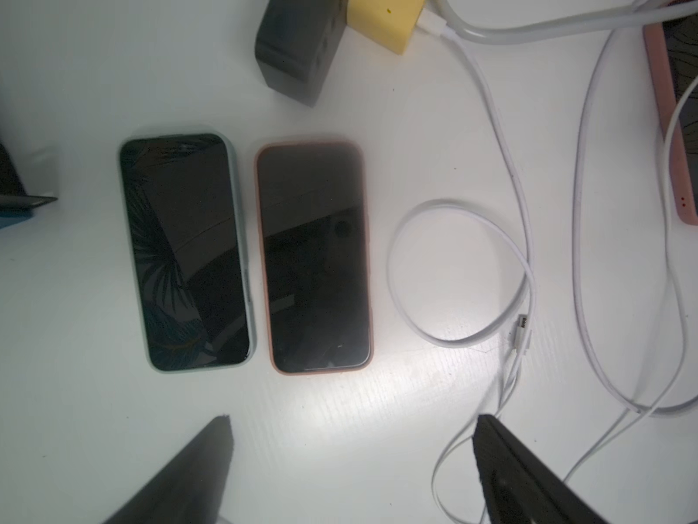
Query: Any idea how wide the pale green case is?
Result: 7.2cm
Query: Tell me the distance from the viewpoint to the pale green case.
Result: 19.5cm
